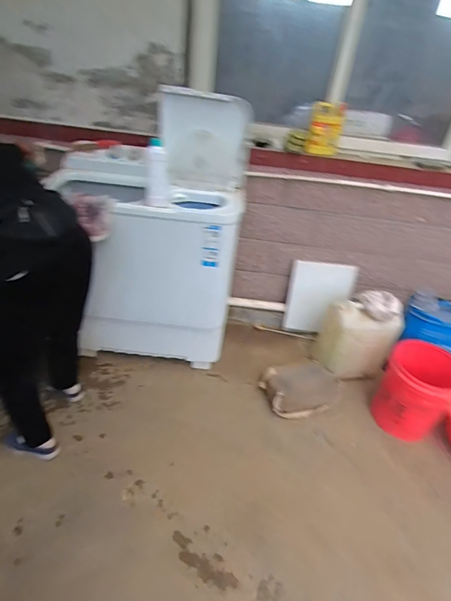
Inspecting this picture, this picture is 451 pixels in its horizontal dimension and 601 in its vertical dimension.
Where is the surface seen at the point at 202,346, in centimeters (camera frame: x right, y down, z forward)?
(-11.7, 23.7, 191.5)

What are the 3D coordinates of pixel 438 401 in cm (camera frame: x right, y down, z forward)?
(91.2, 43.3, 158.2)

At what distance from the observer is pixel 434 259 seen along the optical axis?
2076 millimetres

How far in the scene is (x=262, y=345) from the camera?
7.455ft

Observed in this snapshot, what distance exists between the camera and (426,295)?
6.113 feet

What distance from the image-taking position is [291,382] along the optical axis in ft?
5.979

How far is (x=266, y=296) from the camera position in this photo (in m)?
2.229

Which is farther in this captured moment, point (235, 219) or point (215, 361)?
point (215, 361)

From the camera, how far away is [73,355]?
5.558 ft

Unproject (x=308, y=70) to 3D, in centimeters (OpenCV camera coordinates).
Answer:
(45.0, -124.4, 199.2)

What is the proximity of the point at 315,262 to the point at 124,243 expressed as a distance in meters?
1.127

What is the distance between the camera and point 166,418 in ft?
5.670

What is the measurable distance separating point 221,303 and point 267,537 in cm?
98.5

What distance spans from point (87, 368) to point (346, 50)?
1974 mm

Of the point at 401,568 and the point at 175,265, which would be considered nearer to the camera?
the point at 401,568

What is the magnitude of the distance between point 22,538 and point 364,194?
2.123m

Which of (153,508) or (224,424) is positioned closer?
(153,508)

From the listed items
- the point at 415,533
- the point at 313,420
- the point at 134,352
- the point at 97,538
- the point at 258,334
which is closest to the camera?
the point at 97,538

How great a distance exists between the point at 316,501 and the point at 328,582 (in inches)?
11.08

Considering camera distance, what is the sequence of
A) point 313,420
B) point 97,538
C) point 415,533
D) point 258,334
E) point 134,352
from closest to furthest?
1. point 97,538
2. point 415,533
3. point 313,420
4. point 134,352
5. point 258,334

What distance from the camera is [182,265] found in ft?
5.687

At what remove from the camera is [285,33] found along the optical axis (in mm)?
1809

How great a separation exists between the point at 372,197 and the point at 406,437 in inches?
47.66
